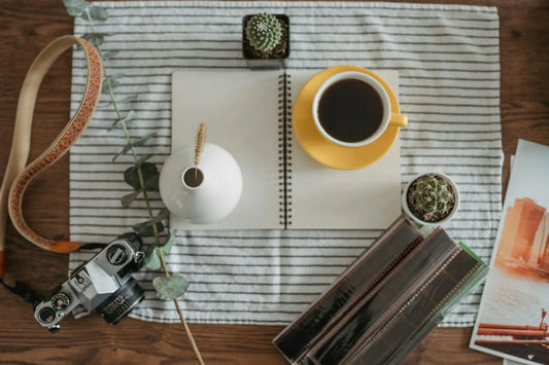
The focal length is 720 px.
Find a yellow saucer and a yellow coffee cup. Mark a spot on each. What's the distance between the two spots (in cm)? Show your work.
Yellow saucer: at (329, 147), depth ≈ 89.7 cm
Yellow coffee cup: at (353, 109), depth ≈ 88.2 cm
Gap across the image ≈ 5.5 cm
Depth gap = 89.7 − 88.2 = 1.5 cm
Distance = √(gap across the image² + depth gap²) = √(5.5² + 1.5²) = 5.7 cm
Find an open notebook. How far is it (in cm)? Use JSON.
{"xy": [279, 154], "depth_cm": 93.2}
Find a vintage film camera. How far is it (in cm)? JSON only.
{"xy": [98, 286], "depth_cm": 83.9}
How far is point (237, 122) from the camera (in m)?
0.93
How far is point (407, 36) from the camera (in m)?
0.95
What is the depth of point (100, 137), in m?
0.94
